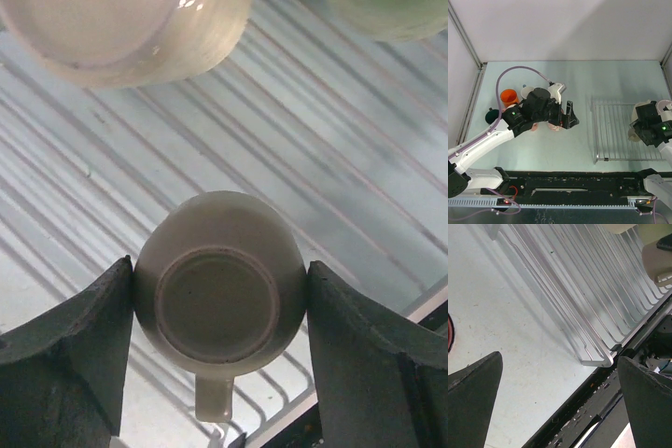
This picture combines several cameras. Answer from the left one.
### I'd like to know the width of the upturned beige cup seen at (220, 281).
1. 6 in 2. 4 in 3. 2 in
3. 2 in

### depth from camera for the cream cup seen at (117, 37)
1. 11 in 2. 18 in 3. 6 in 4. 3 in
3. 6 in

### Give the depth of the upturned beige cup seen at (220, 281) relative to the camera.
1. 5 in 2. 21 in 3. 2 in 4. 10 in
1. 5 in

